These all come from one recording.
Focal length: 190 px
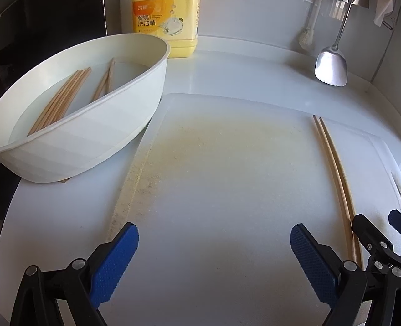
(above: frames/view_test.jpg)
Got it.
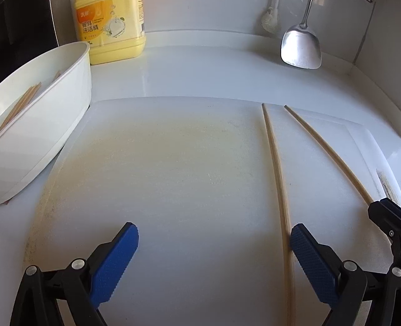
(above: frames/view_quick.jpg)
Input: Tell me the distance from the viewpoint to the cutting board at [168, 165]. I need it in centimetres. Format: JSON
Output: {"result_cm": 15.1}
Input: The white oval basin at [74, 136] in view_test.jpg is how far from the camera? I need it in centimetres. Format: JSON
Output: {"result_cm": 12.7}
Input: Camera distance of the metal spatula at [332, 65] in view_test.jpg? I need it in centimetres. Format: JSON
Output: {"result_cm": 32.1}
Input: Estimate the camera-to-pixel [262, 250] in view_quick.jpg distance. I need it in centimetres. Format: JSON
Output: {"result_cm": 10.9}
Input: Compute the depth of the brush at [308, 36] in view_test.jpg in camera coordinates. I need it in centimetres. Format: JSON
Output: {"result_cm": 33.5}
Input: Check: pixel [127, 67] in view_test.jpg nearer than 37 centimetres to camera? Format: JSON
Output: {"result": true}
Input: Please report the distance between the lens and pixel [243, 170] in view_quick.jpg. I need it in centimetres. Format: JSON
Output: {"result_cm": 14.9}
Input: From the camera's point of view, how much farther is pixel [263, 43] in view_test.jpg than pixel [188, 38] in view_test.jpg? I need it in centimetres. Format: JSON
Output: {"result_cm": 5.4}
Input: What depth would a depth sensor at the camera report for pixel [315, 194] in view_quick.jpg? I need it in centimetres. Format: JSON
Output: {"result_cm": 13.5}
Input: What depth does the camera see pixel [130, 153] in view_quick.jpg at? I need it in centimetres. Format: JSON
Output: {"result_cm": 15.9}
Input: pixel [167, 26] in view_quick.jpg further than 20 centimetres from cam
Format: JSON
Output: {"result": true}
